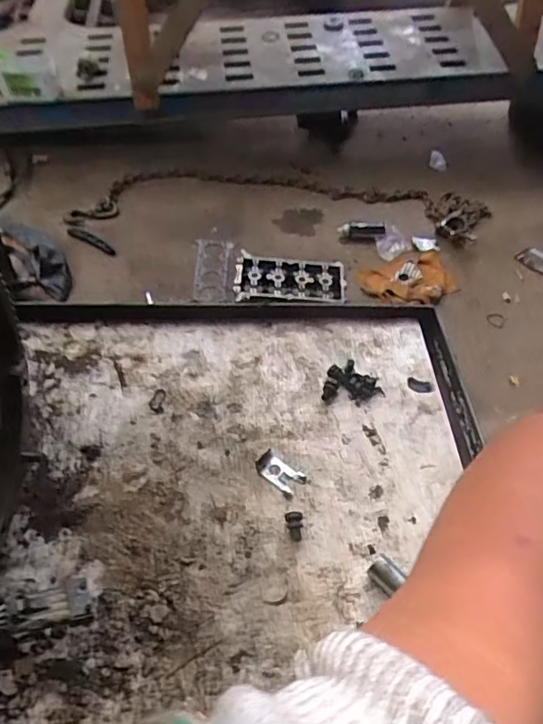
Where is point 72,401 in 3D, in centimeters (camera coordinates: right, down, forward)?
(-17.9, 3.6, 48.8)

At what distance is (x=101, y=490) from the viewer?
1.433 ft

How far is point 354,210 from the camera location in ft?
6.759

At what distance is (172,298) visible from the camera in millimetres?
1911

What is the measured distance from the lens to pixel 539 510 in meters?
0.231

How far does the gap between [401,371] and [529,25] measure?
227.8cm

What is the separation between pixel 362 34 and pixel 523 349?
1414mm

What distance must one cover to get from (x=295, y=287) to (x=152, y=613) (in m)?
1.388

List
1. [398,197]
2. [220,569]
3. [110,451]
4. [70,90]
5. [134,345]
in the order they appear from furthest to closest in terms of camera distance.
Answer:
1. [70,90]
2. [398,197]
3. [134,345]
4. [110,451]
5. [220,569]

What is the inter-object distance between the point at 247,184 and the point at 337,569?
190.2 centimetres

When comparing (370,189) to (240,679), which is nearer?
(240,679)

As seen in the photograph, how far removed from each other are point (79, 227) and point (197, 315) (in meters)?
1.758

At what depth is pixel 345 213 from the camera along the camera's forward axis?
2.033 metres

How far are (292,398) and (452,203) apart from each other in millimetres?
1829

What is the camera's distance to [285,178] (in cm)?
217.6

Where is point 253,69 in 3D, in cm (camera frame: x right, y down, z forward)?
(-7.9, -126.1, 234.7)

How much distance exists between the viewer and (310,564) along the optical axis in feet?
1.345

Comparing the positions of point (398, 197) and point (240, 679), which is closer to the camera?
point (240, 679)

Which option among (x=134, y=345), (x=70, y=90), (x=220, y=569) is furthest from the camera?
(x=70, y=90)

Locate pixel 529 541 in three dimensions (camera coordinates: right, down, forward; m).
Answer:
(0.098, 0.068, 0.207)

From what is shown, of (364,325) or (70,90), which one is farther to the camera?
(70,90)

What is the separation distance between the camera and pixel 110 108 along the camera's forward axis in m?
2.518

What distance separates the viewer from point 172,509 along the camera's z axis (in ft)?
1.418
